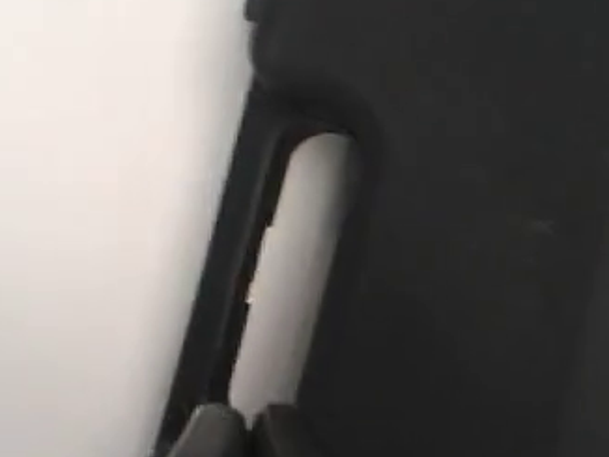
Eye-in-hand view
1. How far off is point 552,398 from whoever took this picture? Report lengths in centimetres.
23.0 cm
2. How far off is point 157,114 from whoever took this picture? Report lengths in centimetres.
32.0 cm
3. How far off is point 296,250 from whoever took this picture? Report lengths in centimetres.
30.8 cm
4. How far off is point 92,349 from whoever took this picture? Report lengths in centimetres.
31.6 cm
